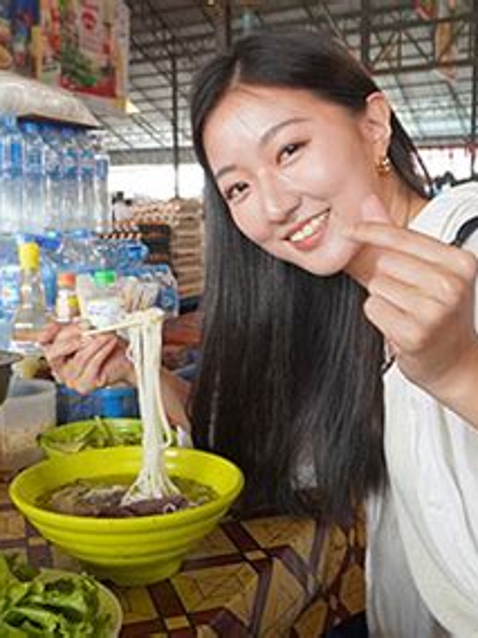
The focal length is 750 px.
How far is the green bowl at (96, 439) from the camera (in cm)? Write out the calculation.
Edges: (37, 440), (141, 427)
True size: about 21.9 cm
Size in pixels = sqrt((141 - 37)^2 + (440 - 427)^2) = 105 px
Depth = focal length * true size / size in pixels = 750 * 21.9 / 105 = 156.4 cm
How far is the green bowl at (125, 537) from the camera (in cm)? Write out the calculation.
Edges: (8, 488), (242, 488)
True size: about 33.5 cm
Size in pixels = 242 - 8 = 234 px
Depth = focal length * true size / size in pixels = 750 * 33.5 / 234 = 107.4 cm
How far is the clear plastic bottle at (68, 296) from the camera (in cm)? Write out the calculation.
Edges: (65, 271), (68, 321)
True size: about 11.0 cm
Size in pixels = sqrt((68 - 65)^2 + (321 - 271)^2) = 50 px
Depth = focal length * true size / size in pixels = 750 * 11.0 / 50 = 165.0 cm
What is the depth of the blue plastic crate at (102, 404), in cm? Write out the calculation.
Edges: (56, 405), (136, 398)
True size: about 20.7 cm
Size in pixels = sqrt((136 - 56)^2 + (405 - 398)^2) = 80 px
Depth = focal length * true size / size in pixels = 750 * 20.7 / 80 = 194.1 cm
